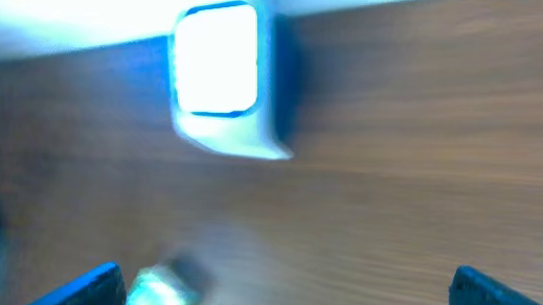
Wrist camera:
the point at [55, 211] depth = 47.2 cm
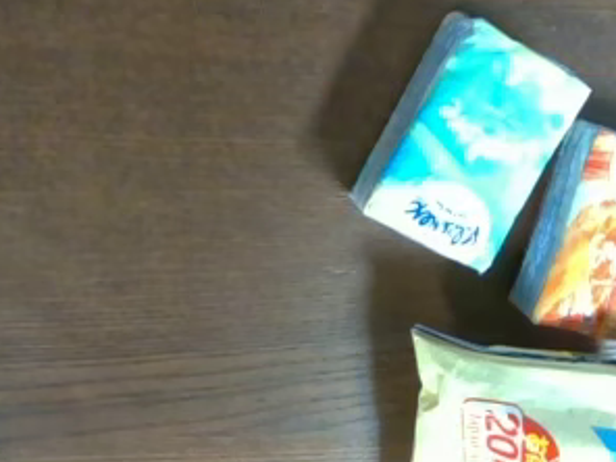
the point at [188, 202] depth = 24.1 cm
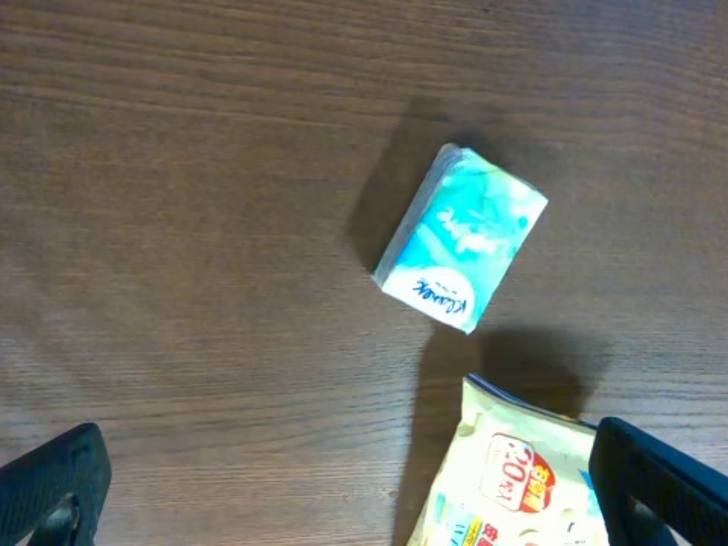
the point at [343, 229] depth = 24.2 cm
